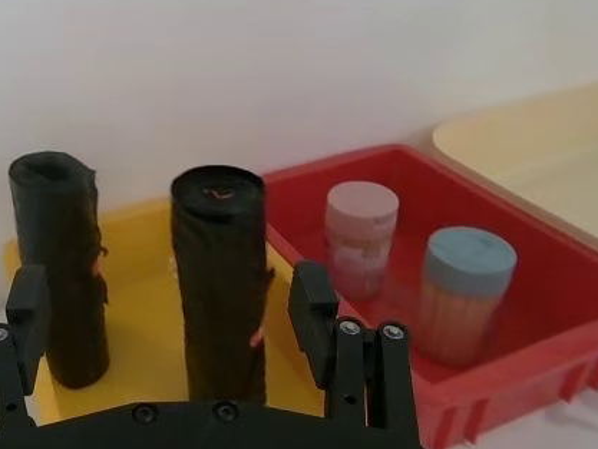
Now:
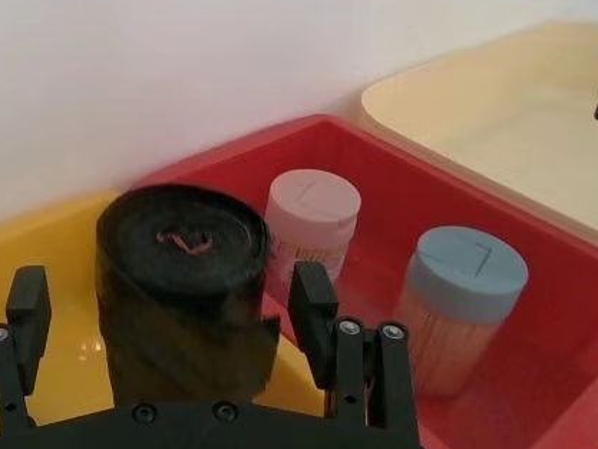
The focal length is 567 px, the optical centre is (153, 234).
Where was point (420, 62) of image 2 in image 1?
[502, 103]
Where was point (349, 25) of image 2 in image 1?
[422, 71]
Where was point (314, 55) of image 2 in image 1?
[389, 95]
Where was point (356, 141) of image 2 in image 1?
[421, 166]
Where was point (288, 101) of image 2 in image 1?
[365, 131]
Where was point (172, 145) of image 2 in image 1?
[262, 160]
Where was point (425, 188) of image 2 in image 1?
[472, 205]
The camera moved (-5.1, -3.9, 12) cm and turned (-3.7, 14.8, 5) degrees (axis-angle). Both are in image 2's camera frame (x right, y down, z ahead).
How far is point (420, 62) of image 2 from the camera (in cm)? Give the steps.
Match in image 1: (502, 103)
Lens distortion: small
Corrected for the turn = (502, 103) rotated by (3.7, -14.8, -5) degrees = (316, 59)
Disparity in x = 316 - 420 = -104 px
Pixels from centre = 316 - 153 = 163 px
Depth = (focal length * move right - pixels from centre * move ahead) / disparity = (567 * (-5.1) - 163 * 12) / (-104) = (-2891.7 - 1956) / (-104) = -4847.7 / (-104) = 46.6 cm
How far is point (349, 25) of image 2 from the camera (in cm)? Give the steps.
Match in image 1: (422, 71)
Lens distortion: small
Corrected for the turn = (422, 71) rotated by (3.7, -14.8, -5) degrees = (247, 30)
Disparity in x = 247 - 349 = -102 px
Pixels from centre = 247 - 153 = 94 px
Depth = (focal length * move right - pixels from centre * move ahead) / disparity = (567 * (-5.1) - 94 * 12) / (-102) = (-2891.7 - 1128) / (-102) = -4019.7 / (-102) = 39.4 cm
